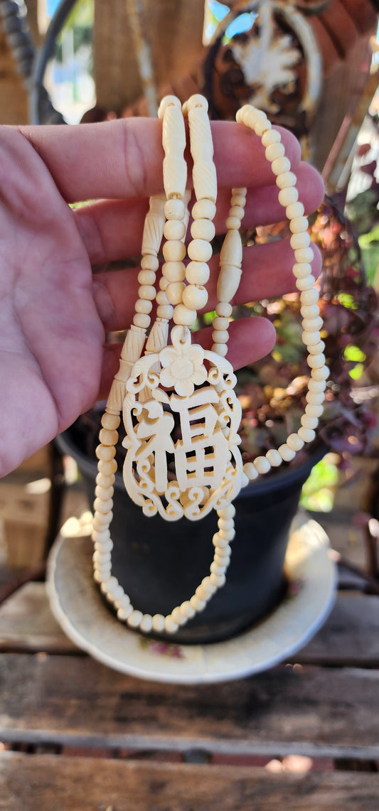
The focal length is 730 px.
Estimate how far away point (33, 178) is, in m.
0.357
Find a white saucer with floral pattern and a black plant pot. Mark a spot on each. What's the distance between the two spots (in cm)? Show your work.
White saucer with floral pattern: pixel (195, 659), depth ≈ 46.0 cm
Black plant pot: pixel (190, 551), depth ≈ 44.4 cm
Offset in the image plane ≈ 7.2 cm
Depth offset = 46.0 - 44.4 = 1.6 cm
Total distance = √(offset in the image plane² + depth offset²) = √(7.2² + 1.6²) = 7.4 cm
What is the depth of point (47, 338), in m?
0.377
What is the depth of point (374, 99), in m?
0.481
